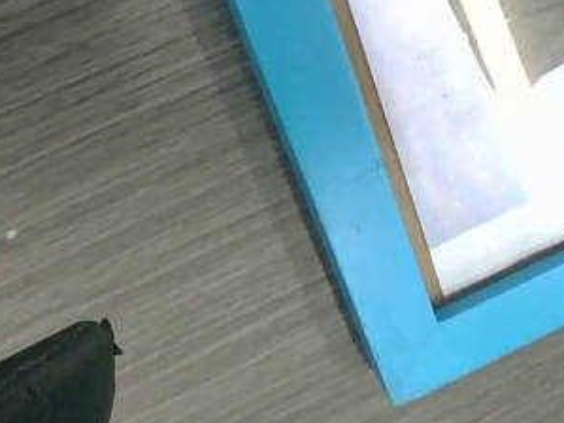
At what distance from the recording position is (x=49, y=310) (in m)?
0.211

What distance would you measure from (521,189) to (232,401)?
3.98 inches

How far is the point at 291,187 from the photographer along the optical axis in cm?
21.4

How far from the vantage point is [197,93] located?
7.84 inches

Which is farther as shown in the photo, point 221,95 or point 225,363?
point 225,363

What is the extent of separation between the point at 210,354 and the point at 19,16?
0.099 m

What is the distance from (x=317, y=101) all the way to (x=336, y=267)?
4.5 cm

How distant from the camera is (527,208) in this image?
0.730 feet

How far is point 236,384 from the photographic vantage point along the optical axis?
0.762 feet

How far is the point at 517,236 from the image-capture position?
0.224 metres

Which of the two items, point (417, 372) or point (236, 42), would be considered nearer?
point (236, 42)

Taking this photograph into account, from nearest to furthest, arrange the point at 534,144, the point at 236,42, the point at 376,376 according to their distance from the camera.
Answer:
the point at 236,42 → the point at 534,144 → the point at 376,376

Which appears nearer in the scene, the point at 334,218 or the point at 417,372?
the point at 334,218

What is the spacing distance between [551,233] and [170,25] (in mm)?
118

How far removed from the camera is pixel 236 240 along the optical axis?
0.708ft

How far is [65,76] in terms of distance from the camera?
0.627 ft

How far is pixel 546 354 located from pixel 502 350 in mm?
34

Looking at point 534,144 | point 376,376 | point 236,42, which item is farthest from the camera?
point 376,376

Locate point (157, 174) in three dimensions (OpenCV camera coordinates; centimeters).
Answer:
(-3.0, -0.9, 20.4)

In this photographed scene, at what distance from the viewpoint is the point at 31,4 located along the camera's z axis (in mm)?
184

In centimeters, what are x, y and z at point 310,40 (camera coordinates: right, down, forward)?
(0.7, -3.8, 18.4)

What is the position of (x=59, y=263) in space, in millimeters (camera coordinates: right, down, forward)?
(-54, 13, 207)
